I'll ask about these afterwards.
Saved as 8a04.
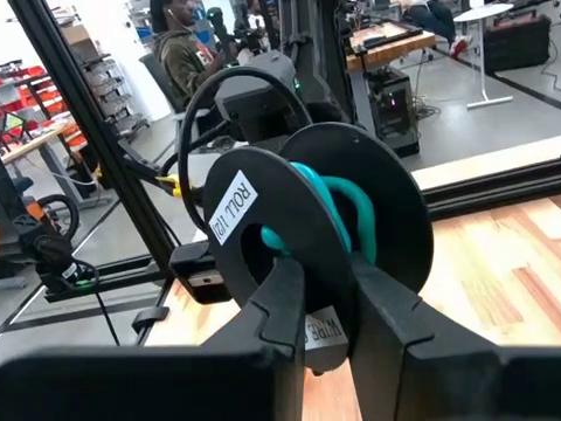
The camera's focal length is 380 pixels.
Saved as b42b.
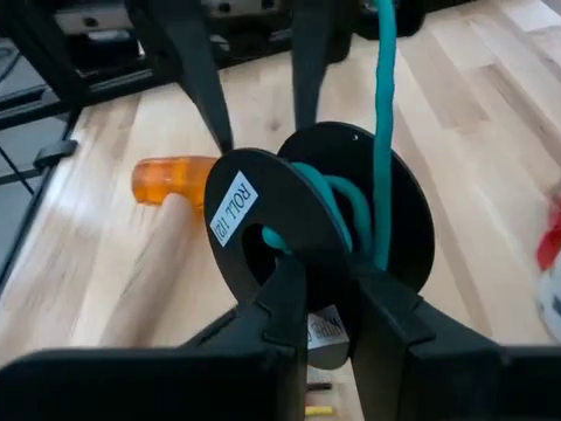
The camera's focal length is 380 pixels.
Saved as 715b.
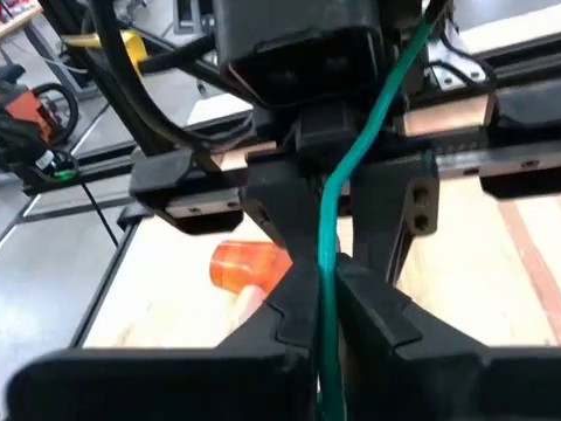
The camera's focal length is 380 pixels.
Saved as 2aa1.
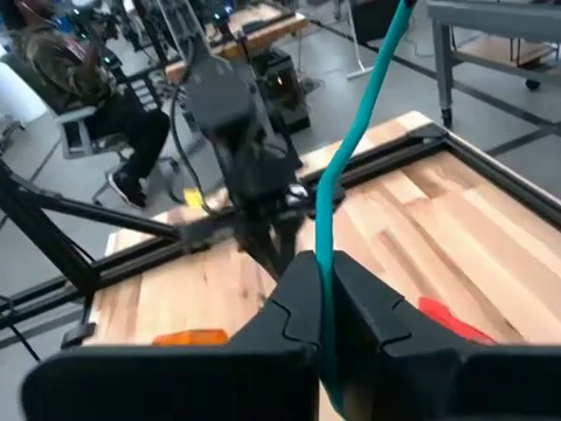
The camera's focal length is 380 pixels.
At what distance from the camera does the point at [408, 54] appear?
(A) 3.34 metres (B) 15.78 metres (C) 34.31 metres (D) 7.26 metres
(A) 3.34 metres
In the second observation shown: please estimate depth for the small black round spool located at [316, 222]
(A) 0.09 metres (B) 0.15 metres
(A) 0.09 metres
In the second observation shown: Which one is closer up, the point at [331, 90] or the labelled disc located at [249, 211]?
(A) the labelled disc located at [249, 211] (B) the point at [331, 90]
(A) the labelled disc located at [249, 211]
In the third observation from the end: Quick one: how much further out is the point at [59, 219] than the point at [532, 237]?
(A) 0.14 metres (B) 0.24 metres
(A) 0.14 metres
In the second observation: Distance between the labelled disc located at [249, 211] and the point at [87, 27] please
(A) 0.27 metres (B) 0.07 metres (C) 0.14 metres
(C) 0.14 metres
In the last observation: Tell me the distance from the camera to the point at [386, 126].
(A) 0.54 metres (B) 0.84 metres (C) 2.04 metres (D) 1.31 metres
(B) 0.84 metres
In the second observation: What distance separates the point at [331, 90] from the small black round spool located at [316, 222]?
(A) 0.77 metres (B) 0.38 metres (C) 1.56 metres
(B) 0.38 metres
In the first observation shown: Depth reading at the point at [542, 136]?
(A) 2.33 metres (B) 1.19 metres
(A) 2.33 metres
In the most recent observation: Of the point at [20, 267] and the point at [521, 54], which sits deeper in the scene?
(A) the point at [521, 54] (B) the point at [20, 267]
(B) the point at [20, 267]
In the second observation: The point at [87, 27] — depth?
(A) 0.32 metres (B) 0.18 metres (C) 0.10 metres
(B) 0.18 metres
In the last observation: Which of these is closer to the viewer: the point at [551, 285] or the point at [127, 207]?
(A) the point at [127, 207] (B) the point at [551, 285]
(B) the point at [551, 285]
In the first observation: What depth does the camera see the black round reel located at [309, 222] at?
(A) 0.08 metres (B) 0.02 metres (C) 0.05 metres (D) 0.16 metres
(A) 0.08 metres
